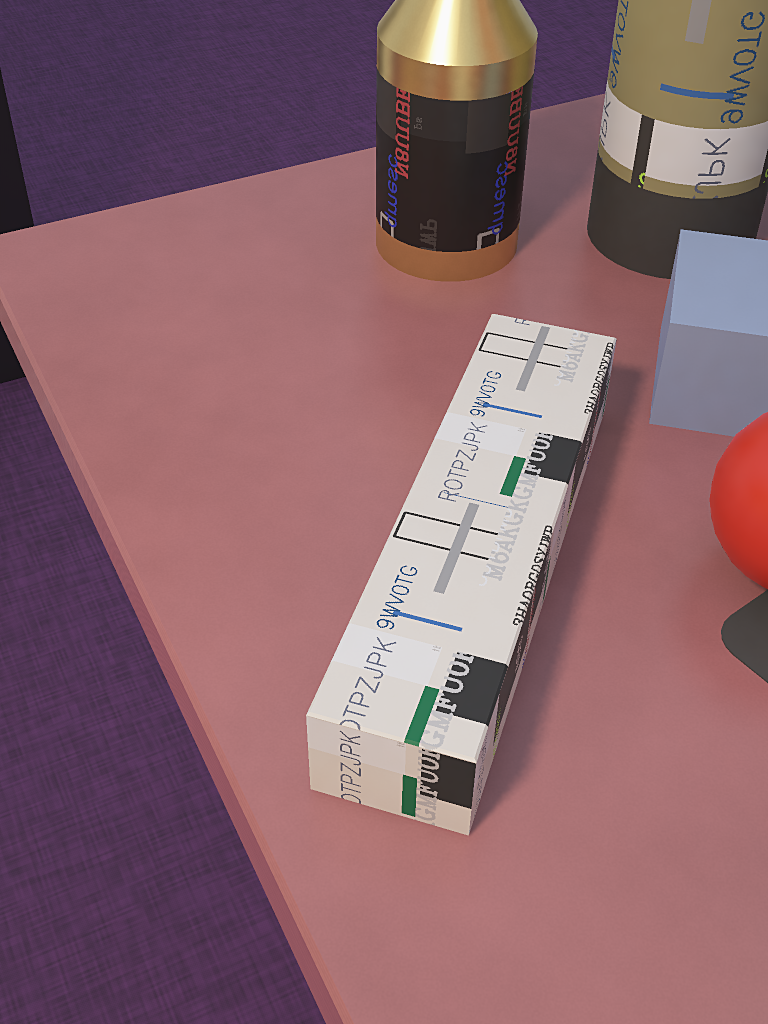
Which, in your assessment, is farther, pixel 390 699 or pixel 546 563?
pixel 546 563

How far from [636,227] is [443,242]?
84 millimetres

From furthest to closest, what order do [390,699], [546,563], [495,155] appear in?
[495,155] > [546,563] > [390,699]

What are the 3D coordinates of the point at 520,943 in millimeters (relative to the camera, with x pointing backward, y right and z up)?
(-322, 36, -112)

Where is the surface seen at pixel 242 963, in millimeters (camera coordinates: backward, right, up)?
(-1138, -130, -415)

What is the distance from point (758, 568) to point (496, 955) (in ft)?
0.48

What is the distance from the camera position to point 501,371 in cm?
43.5

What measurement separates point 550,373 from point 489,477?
5.9 centimetres

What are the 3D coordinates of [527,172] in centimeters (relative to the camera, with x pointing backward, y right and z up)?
(-60.9, 7.1, 16.7)

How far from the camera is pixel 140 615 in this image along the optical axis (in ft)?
1.40

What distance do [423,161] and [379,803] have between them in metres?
0.27

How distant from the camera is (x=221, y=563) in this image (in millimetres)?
418

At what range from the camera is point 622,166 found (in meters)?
0.52

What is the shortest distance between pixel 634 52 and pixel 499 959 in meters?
0.35

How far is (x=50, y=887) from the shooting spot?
119.0cm

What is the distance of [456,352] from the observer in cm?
50.4

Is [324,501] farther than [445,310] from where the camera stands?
No

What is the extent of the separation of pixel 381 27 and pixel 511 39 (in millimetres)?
53

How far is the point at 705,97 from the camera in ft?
1.59

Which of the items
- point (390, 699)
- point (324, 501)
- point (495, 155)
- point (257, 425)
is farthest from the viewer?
point (495, 155)

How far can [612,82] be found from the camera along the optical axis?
0.51 m

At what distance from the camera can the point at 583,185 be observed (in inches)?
23.63

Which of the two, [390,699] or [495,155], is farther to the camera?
[495,155]
